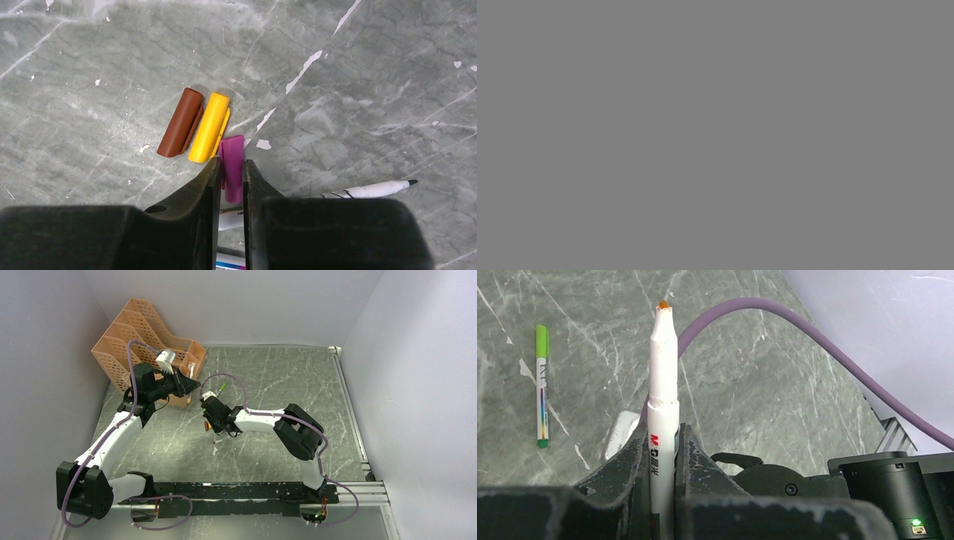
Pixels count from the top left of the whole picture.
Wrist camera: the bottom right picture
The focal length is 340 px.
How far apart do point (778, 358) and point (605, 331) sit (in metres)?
0.333

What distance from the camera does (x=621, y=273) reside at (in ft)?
1.560

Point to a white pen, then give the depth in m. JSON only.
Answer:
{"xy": [662, 387], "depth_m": 0.096}

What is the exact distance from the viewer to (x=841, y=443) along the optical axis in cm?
65.6

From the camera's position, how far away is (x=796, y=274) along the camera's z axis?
2.620 feet

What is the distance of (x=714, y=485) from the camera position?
8.1cm

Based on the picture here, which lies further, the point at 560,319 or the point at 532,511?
the point at 560,319

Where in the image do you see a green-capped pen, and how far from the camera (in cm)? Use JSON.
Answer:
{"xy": [541, 386], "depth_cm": 34.5}

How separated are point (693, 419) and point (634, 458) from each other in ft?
1.212

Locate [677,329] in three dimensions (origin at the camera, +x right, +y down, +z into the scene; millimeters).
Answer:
(-58, -114, 504)

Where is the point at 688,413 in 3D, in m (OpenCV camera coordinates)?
(-0.038, 0.012, 0.463)

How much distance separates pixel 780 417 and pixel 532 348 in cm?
39.3

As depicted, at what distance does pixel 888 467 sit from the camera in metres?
0.233

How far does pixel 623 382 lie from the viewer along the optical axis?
418 mm

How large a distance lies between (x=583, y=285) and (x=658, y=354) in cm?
40.0

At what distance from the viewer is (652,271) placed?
0.514 m

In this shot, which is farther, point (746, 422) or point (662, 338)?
point (746, 422)

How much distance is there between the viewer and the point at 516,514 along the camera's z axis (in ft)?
0.103

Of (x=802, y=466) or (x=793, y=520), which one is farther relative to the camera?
(x=802, y=466)
